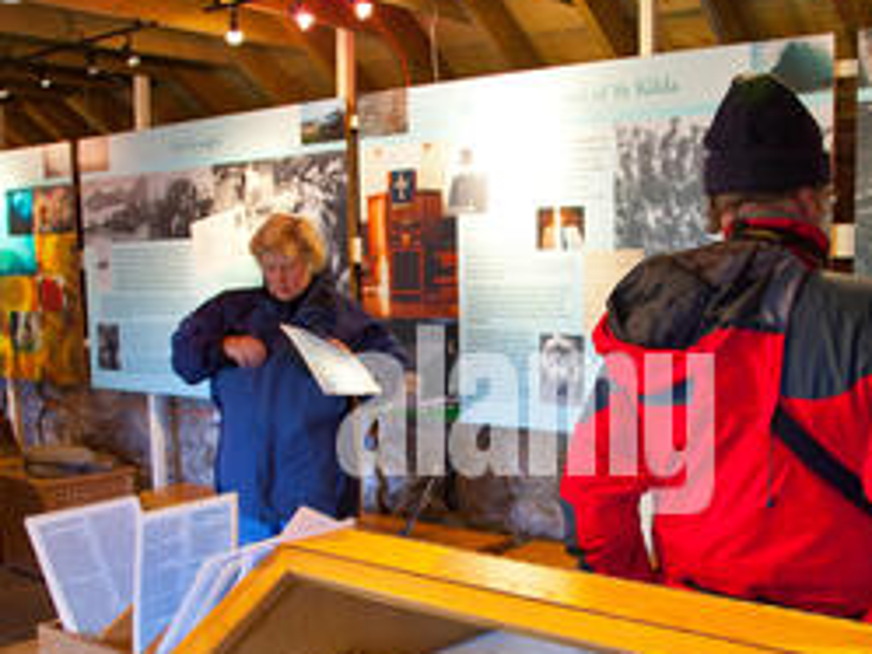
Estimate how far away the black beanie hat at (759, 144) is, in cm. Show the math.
Endpoints: (703, 149), (828, 150)
Physical span ≈ 17.3 cm
Apparent span = √((828 − 703)² + (150 − 149)²) = 125 px
Focal length ≈ 1070 px
Depth = focal length × physical span ÷ apparent span = 1070 × 17.3 ÷ 125 = 148.1 cm
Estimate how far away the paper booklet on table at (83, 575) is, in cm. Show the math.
Endpoints: (97, 502), (96, 637)
Physical span ≈ 23.1 cm
Apparent span = √((97 − 96)² + (637 − 502)²) = 135 px
Depth = focal length × physical span ÷ apparent span = 1070 × 23.1 ÷ 135 = 183.1 cm
